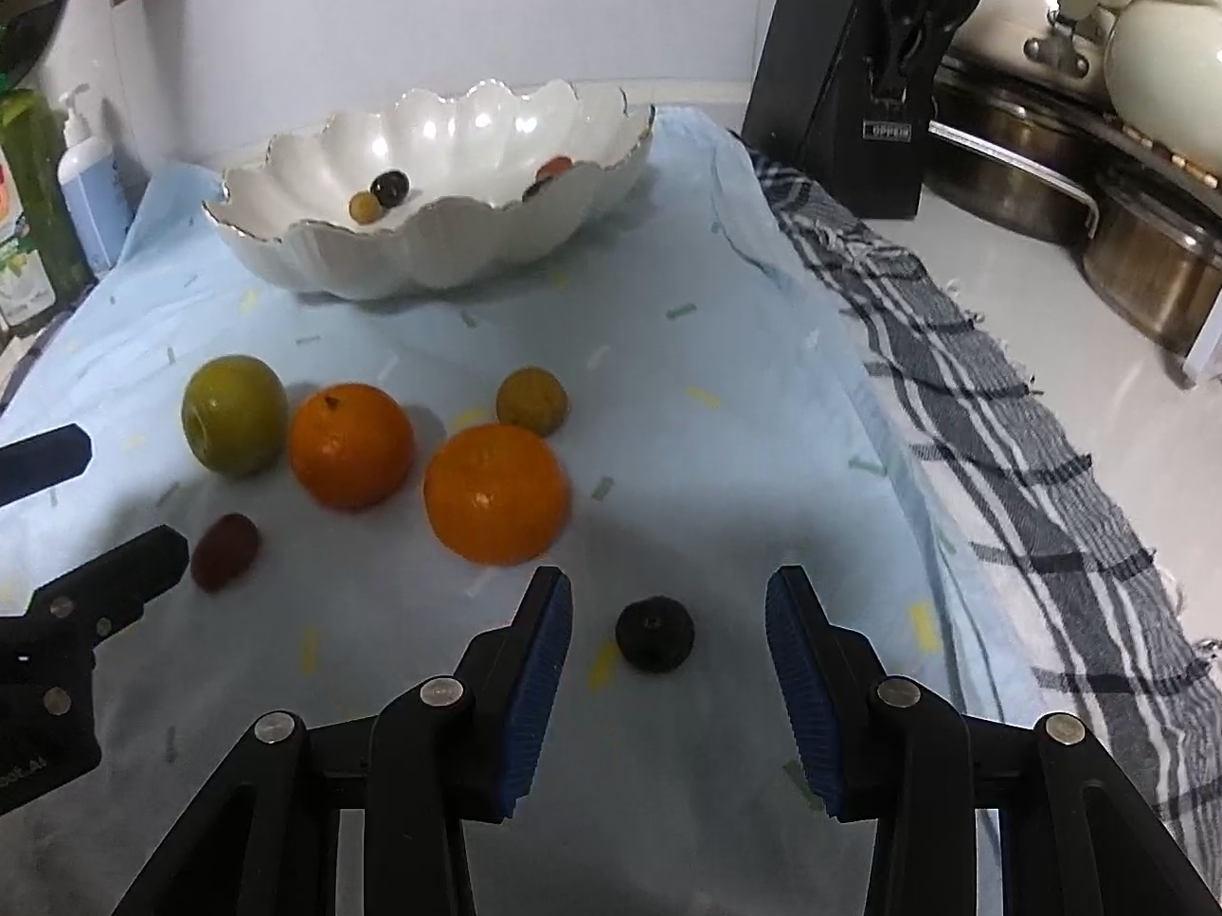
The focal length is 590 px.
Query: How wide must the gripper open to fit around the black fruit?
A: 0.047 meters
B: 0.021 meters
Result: B: 0.021 meters
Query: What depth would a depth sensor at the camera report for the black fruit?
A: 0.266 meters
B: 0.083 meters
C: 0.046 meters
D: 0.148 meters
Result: D: 0.148 meters
